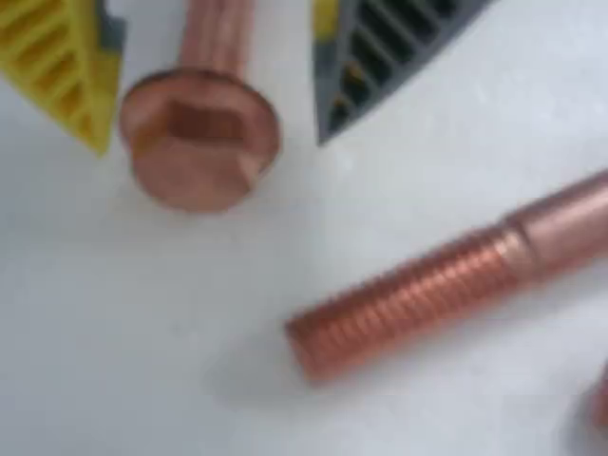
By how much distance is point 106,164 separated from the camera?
0.146 metres

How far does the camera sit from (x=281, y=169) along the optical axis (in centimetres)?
14.6

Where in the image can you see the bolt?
[199, 138]
